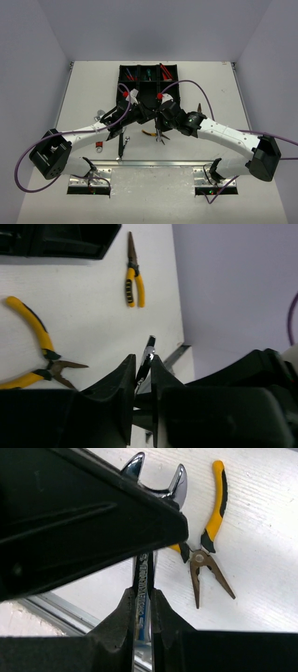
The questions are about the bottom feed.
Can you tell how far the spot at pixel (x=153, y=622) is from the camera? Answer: approx. 9.4 cm
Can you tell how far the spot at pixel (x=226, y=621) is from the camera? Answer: approx. 28.5 cm
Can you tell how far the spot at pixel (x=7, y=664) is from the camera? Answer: approx. 3.2 cm
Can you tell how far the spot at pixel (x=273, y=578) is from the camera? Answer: approx. 26.6 cm
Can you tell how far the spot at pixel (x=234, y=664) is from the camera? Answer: approx. 3.3 cm
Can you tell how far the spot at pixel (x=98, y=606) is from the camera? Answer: approx. 32.6 cm
